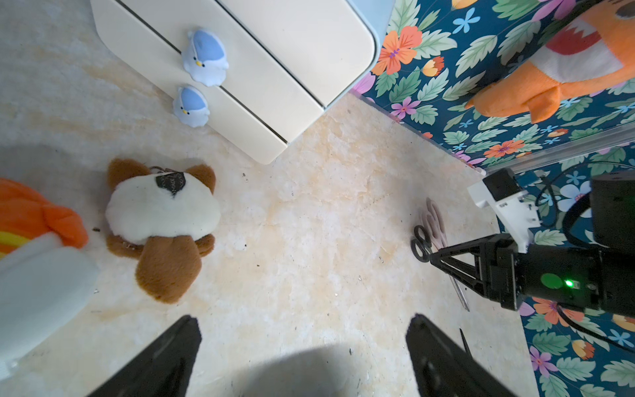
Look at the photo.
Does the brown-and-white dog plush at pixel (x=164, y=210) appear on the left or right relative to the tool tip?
left

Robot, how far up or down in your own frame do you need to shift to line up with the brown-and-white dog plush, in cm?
1.1 up

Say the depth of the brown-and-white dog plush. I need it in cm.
15.8

